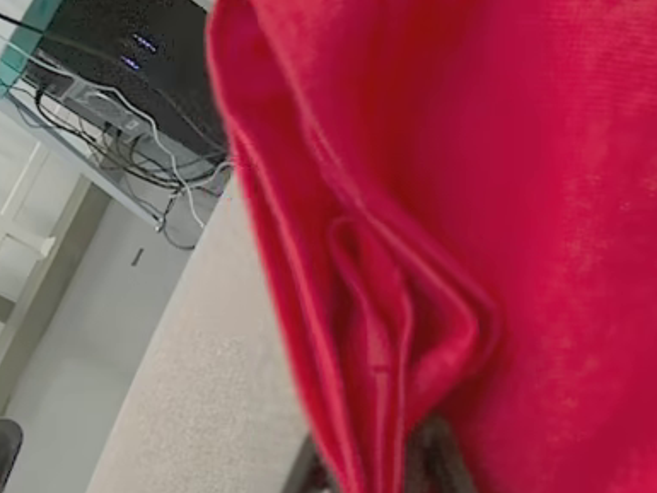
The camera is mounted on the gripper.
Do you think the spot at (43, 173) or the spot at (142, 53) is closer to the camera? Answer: spot at (142, 53)
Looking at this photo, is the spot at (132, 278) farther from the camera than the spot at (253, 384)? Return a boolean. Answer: true
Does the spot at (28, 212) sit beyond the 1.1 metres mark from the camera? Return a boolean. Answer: true
